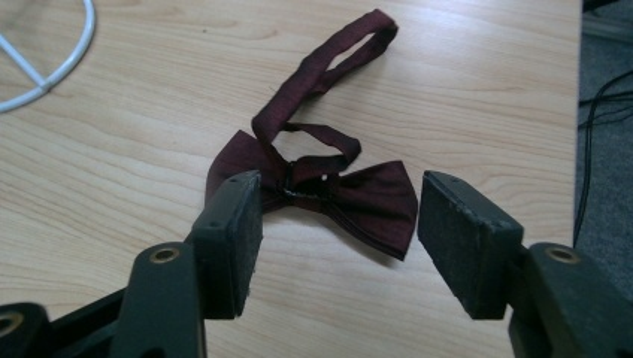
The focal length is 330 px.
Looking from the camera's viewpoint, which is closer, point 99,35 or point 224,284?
point 224,284

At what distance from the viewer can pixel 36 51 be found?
241 millimetres

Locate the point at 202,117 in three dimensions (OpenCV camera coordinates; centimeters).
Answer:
(-7.6, -4.1, 21.8)

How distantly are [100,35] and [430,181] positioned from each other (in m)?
0.271

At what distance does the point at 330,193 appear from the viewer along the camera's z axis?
179mm

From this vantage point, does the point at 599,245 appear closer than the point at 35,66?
No

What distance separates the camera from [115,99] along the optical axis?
8.85 inches

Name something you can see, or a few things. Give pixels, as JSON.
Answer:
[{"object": "dark red bow tie", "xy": [329, 185]}]

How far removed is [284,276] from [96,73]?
199 millimetres

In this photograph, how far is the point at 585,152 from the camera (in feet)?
2.927

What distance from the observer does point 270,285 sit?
0.179 meters

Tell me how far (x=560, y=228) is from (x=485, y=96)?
95 mm

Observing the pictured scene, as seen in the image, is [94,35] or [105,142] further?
[94,35]

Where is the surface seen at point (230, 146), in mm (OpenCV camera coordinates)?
(-52, -19, 197)

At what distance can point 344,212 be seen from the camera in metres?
0.180

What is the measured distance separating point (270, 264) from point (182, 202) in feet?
0.219

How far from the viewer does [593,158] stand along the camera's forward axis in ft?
2.905

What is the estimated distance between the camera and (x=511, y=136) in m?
0.207
